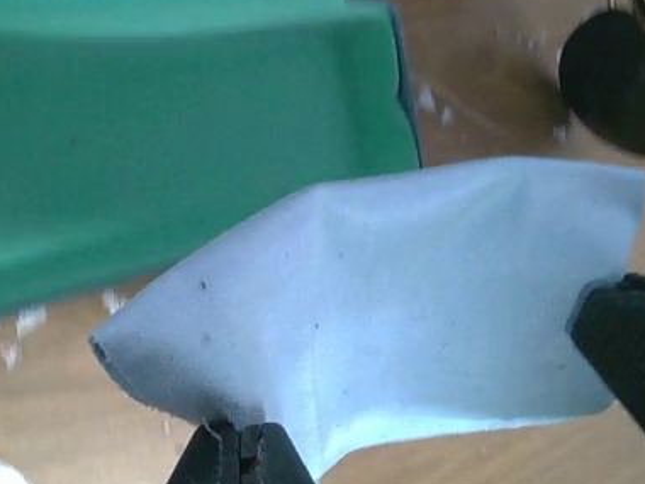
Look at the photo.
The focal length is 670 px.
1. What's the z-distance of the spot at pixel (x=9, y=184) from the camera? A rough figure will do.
157 millimeters
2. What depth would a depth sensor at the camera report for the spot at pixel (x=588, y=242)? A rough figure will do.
146 millimeters
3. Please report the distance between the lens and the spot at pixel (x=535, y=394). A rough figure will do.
161 millimeters
